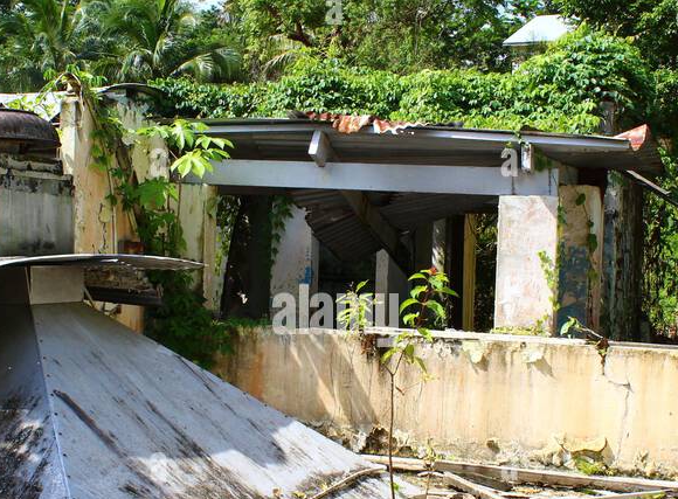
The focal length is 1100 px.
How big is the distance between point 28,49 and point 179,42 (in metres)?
4.78

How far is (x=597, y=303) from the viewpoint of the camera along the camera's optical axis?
14161 mm

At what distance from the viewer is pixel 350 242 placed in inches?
693

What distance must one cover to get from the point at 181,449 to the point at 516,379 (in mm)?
4906

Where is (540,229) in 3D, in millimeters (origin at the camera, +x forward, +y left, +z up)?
(13553, -2464, 232)

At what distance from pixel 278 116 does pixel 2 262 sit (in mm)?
6243

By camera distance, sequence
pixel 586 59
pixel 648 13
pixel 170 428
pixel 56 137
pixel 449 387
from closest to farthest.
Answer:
pixel 170 428 → pixel 56 137 → pixel 449 387 → pixel 586 59 → pixel 648 13

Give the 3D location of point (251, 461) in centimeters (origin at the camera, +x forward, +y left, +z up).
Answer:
(875, 70, -171)

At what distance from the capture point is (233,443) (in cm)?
887

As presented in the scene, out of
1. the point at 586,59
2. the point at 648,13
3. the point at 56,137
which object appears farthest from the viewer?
the point at 648,13

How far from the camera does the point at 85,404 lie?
7.88m

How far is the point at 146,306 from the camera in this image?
12606 millimetres

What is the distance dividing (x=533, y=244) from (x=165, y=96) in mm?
5743

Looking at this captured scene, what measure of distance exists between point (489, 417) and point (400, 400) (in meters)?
1.03

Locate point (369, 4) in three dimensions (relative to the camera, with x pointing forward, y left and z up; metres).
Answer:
(27.60, -0.75, 5.93)

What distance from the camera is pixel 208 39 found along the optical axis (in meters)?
30.9

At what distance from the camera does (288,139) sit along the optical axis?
1355 cm

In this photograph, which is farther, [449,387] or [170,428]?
[449,387]

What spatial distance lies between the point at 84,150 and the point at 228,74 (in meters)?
18.0

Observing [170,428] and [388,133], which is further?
[388,133]

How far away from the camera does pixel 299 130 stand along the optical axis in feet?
43.5

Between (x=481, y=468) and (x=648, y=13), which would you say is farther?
(x=648, y=13)

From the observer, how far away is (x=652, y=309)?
17548 mm
